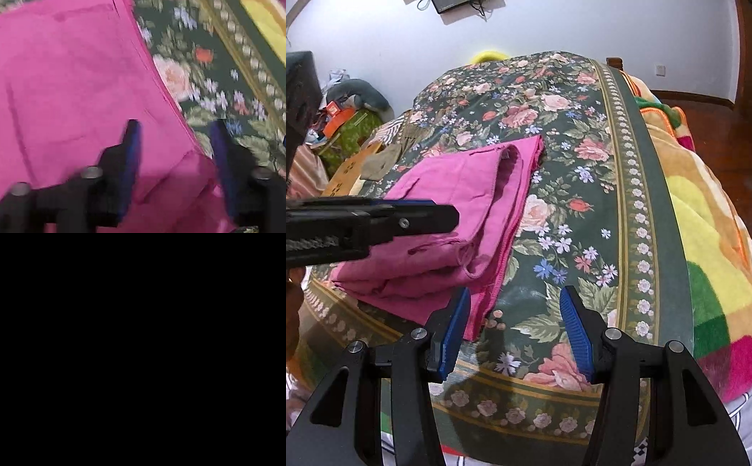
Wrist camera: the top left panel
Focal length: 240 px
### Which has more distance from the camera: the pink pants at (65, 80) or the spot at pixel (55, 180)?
pink pants at (65, 80)

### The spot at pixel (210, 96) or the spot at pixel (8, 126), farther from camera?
spot at pixel (210, 96)

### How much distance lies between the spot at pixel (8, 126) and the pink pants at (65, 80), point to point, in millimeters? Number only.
58

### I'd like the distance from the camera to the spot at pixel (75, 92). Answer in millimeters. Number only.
183

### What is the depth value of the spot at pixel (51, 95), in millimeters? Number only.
176

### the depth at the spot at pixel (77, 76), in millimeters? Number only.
187

